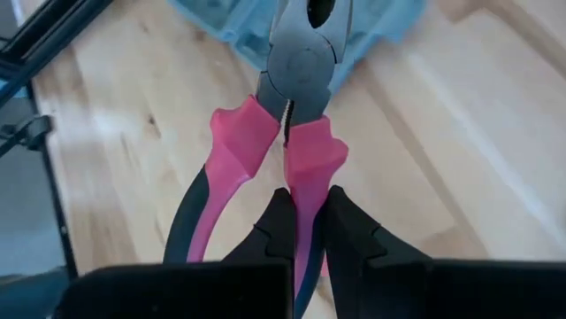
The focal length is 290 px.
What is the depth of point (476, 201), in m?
0.217
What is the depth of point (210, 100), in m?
0.323
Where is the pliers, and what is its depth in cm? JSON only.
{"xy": [311, 22], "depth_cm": 8.9}
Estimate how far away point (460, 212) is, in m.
0.220
